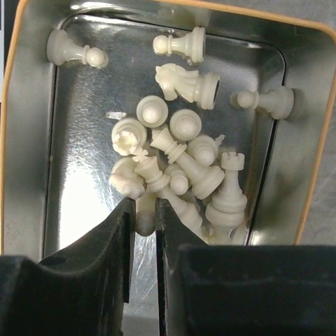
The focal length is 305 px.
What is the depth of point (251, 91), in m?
0.15
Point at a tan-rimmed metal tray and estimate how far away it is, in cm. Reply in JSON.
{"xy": [20, 140], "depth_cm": 12.8}
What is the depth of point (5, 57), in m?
0.14
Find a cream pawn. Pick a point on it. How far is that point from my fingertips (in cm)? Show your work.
Where the fingertips would meet: pixel (146, 204), depth ~ 14.9 cm
Cream pawn: pixel (143, 219), depth ~ 14.8 cm
Ahead = object depth - fingertip depth = 14.8 - 14.9 = -0.1 cm
Right of the fingertips ~ -0.2 cm
Down from the fingertips ~ 0.7 cm
Straight-line distance = sqrt(ahead**2 + right**2 + down**2) = sqrt((-0.1)**2 + (-0.2)**2 + 0.7**2) = 0.7 cm
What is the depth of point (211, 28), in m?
0.14
